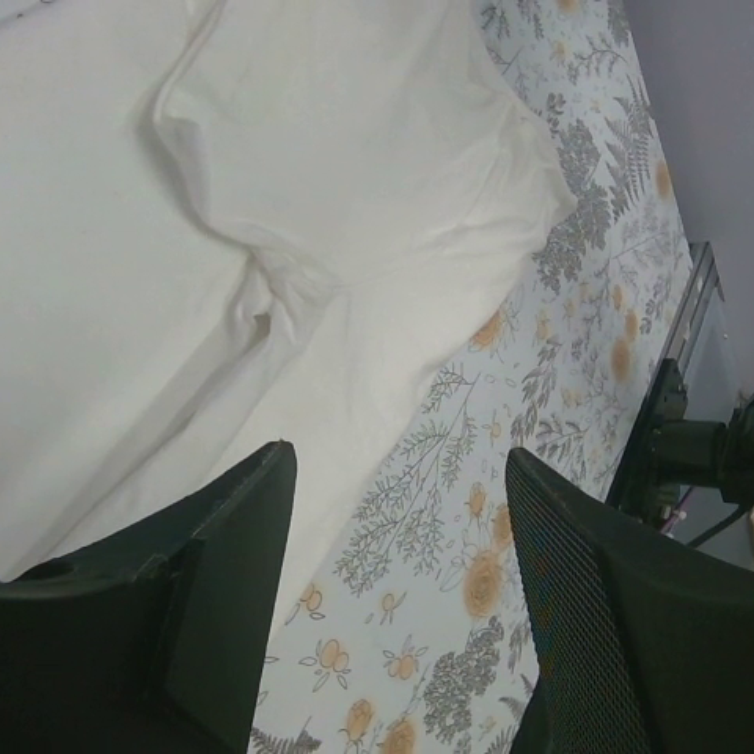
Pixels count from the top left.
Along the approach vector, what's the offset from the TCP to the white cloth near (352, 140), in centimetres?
The white cloth near (352, 140): 19.1 cm.
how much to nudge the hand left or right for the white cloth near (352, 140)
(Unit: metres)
0.023 m left, roughly.
